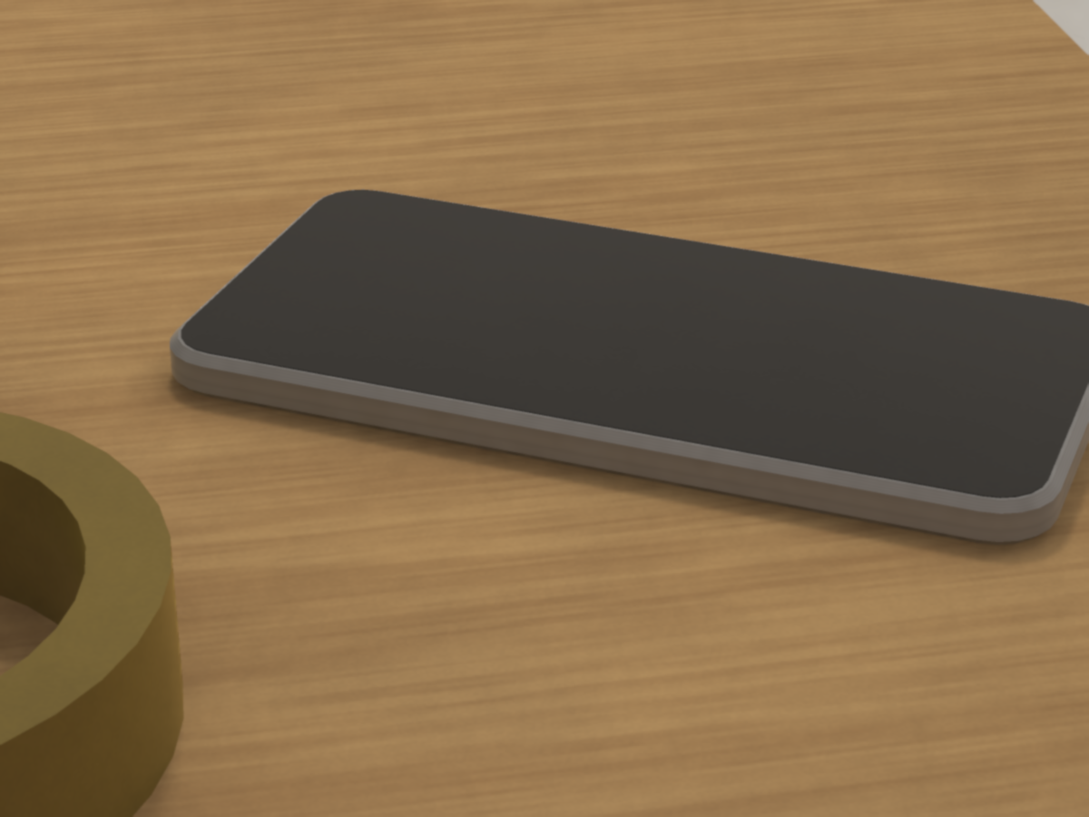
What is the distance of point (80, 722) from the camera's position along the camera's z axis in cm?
32.4

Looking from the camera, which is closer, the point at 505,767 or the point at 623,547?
the point at 505,767

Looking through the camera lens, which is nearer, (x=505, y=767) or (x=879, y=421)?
(x=505, y=767)

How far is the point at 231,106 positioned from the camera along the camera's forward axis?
0.549 meters

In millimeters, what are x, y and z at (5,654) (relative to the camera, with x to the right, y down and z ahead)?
(-77, 35, 373)

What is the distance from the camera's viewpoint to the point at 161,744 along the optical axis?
347 mm

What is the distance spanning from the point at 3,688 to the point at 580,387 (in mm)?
129

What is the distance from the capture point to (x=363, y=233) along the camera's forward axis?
47.5cm

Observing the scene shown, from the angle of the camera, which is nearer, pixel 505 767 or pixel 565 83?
pixel 505 767

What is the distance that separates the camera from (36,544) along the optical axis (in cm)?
37.5

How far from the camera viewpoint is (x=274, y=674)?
1.210ft

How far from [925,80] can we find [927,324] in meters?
0.130

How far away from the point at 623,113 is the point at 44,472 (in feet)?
0.681

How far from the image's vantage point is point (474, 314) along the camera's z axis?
0.447m

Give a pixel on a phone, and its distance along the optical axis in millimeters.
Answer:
(661, 361), 432 millimeters

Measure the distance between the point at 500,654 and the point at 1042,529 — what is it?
8.7 cm

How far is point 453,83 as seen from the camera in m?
0.560

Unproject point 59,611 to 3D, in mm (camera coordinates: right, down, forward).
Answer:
(-70, 29, 377)
